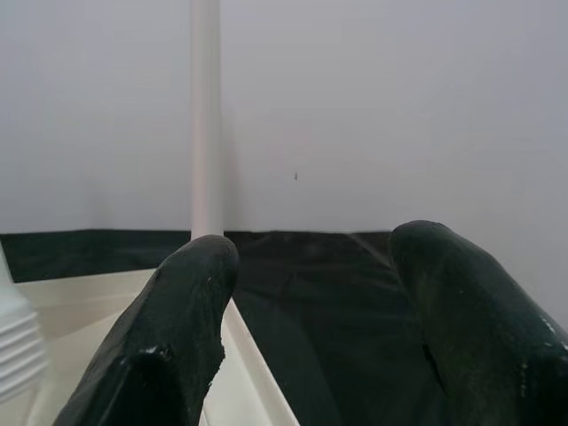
In the depth comparison of the spot at pixel (x=439, y=300) and the spot at pixel (x=257, y=84), the closer one is the spot at pixel (x=439, y=300).
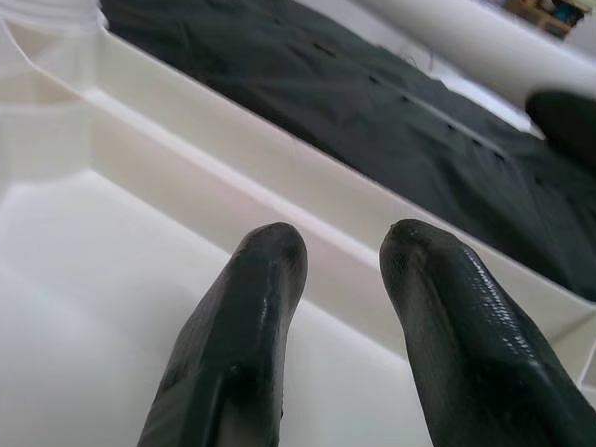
In the depth comparison of the tray-like underside at (x=75, y=320) and the spot at pixel (x=215, y=247), the closer one is the tray-like underside at (x=75, y=320).
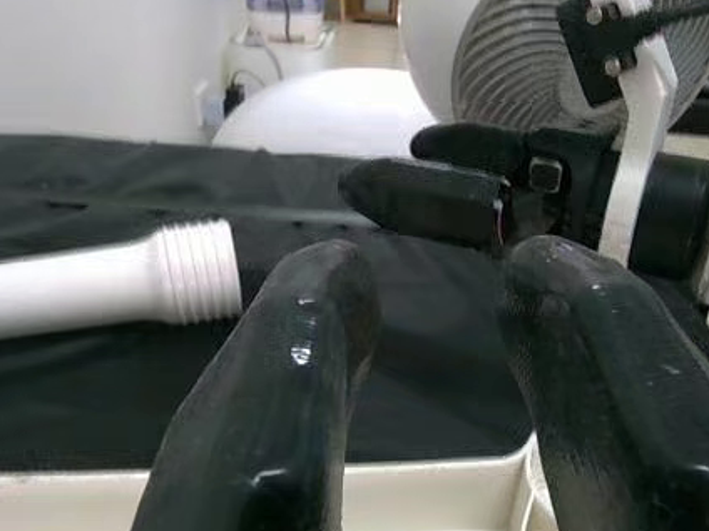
In the depth comparison of the spot at pixel (x=601, y=75) and the spot at pixel (x=524, y=296), the closer one is the spot at pixel (x=524, y=296).
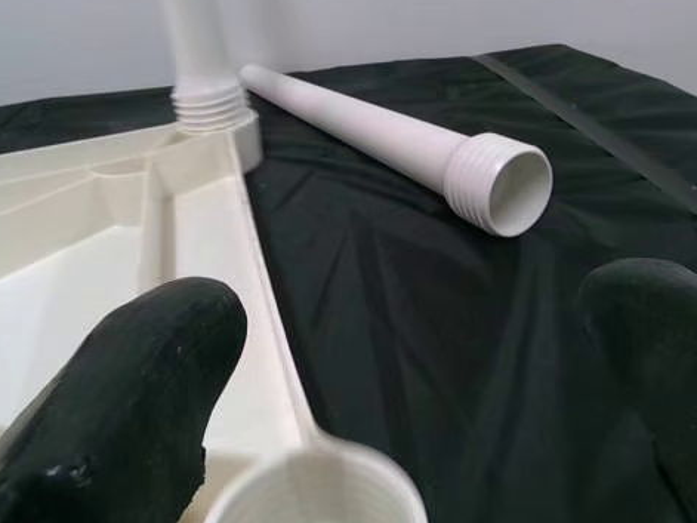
In the depth comparison of the spot at pixel (x=110, y=434) and the spot at pixel (x=203, y=474), the closer one is the spot at pixel (x=110, y=434).
